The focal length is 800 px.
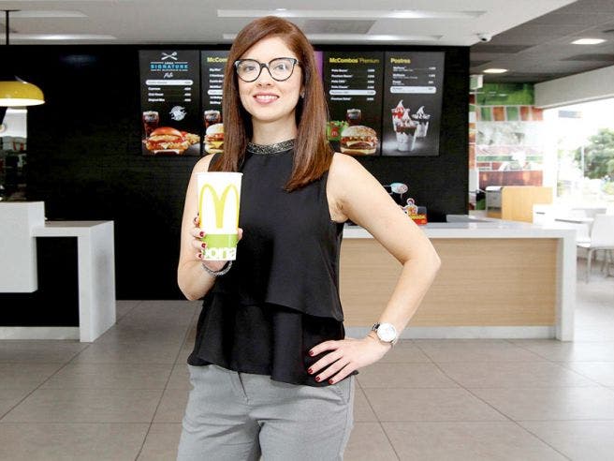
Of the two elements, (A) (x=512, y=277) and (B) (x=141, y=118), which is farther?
(B) (x=141, y=118)

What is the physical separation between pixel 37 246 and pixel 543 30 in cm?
576

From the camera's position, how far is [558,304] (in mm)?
6334

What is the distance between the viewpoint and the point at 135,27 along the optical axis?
23.5 feet

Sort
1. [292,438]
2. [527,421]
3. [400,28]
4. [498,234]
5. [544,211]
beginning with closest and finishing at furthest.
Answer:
[292,438]
[527,421]
[498,234]
[400,28]
[544,211]

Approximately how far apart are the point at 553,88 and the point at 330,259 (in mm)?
12921

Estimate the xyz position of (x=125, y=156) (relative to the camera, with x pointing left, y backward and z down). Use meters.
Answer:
(1.88, -8.24, -0.77)

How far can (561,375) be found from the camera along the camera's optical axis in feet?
16.8

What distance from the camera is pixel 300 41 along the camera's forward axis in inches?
54.5

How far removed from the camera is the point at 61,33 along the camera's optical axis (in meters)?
7.46

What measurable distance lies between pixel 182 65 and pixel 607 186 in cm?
793

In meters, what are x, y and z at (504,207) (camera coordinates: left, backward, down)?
(-3.21, -13.32, -0.38)

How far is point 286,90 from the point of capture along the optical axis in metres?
1.37

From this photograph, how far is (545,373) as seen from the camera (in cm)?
515

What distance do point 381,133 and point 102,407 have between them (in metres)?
4.86

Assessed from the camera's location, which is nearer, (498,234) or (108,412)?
(108,412)

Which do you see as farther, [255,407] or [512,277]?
[512,277]

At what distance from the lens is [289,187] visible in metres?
1.36

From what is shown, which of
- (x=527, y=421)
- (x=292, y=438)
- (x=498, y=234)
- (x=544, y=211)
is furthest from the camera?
(x=544, y=211)

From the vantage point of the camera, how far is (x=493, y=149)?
14.0 m

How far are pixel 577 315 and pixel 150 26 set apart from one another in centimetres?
468

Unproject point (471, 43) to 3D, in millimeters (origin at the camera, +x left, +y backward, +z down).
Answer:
(-1673, -8302, -1907)
